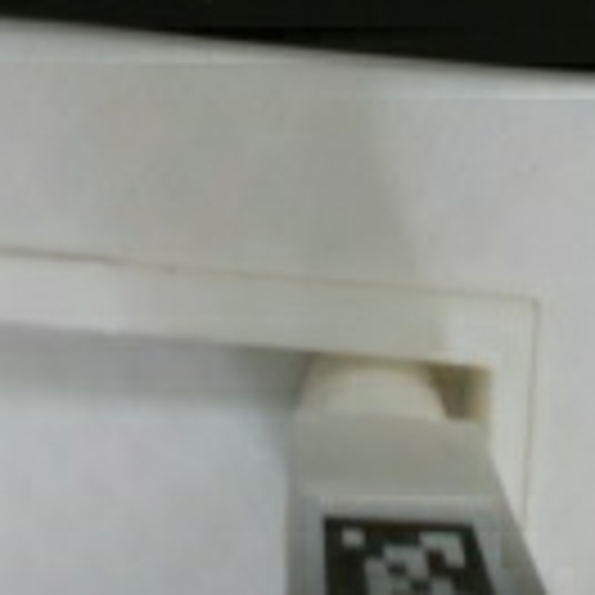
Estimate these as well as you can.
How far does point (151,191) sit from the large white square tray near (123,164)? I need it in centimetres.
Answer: 0.5cm
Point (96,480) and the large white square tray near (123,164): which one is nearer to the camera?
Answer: the large white square tray near (123,164)
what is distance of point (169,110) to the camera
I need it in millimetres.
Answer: 115mm
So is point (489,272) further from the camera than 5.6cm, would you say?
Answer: yes
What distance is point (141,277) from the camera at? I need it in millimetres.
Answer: 118mm
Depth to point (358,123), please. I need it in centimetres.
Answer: 11.3cm
